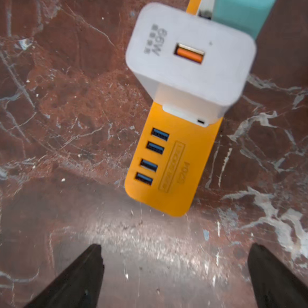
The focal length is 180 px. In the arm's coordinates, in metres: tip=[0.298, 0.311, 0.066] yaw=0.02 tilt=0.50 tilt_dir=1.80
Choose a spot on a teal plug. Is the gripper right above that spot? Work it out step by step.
Teal plug: pixel (244, 8)
Going straight down, the gripper lands at: (184, 215)
Error right in the picture ~ 0.030 m
Error up in the picture ~ 0.108 m
Picture right, in the arm's axes = (cos(yaw), sin(yaw)) = (cos(0.02), sin(0.02)) = (1.000, 0.020)
Picture up, in the arm's axes = (-sin(yaw), cos(yaw)) = (-0.020, 1.000)
Move = error right * picture right + error up * picture up = 0.030 * (1.000, 0.020) + 0.108 * (-0.020, 1.000) = (0.028, 0.109) m
New position = tip + move = (0.298, 0.311) + (0.028, 0.109) = (0.326, 0.420) m
Length of the move = sqrt(0.028**2 + 0.109**2) = 0.113 m
Lined up (within 0.02 m)? 0.113 >= 0.02, so no
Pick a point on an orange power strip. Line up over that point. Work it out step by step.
Orange power strip: pixel (169, 166)
Going straight down, the gripper lands at: (184, 215)
Error right in the picture ~ -0.009 m
Error up in the picture ~ 0.040 m
Picture right, in the arm's axes = (cos(yaw), sin(yaw)) = (cos(0.02), sin(0.02)) = (1.000, 0.020)
Picture up, in the arm's axes = (-sin(yaw), cos(yaw)) = (-0.020, 1.000)
Move = error right * picture right + error up * picture up = -0.009 * (1.000, 0.020) + 0.040 * (-0.020, 1.000) = (-0.010, 0.040) m
New position = tip + move = (0.298, 0.311) + (-0.010, 0.040) = (0.288, 0.351) m
Length of the move = sqrt((-0.010)**2 + 0.040**2) = 0.041 m
Lined up to begin with (within 0.02 m)? 0.041 >= 0.02, so no
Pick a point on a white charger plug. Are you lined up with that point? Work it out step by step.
White charger plug: pixel (191, 55)
Going straight down, the gripper lands at: (184, 215)
Error right in the picture ~ 0.008 m
Error up in the picture ~ 0.086 m
Picture right, in the arm's axes = (cos(yaw), sin(yaw)) = (cos(0.02), sin(0.02)) = (1.000, 0.020)
Picture up, in the arm's axes = (-sin(yaw), cos(yaw)) = (-0.020, 1.000)
Move = error right * picture right + error up * picture up = 0.008 * (1.000, 0.020) + 0.086 * (-0.020, 1.000) = (0.006, 0.086) m
New position = tip + move = (0.298, 0.311) + (0.006, 0.086) = (0.304, 0.397) m
Length of the move = sqrt(0.006**2 + 0.086**2) = 0.086 m
Lined up (within 0.02 m)? 0.086 >= 0.02, so no
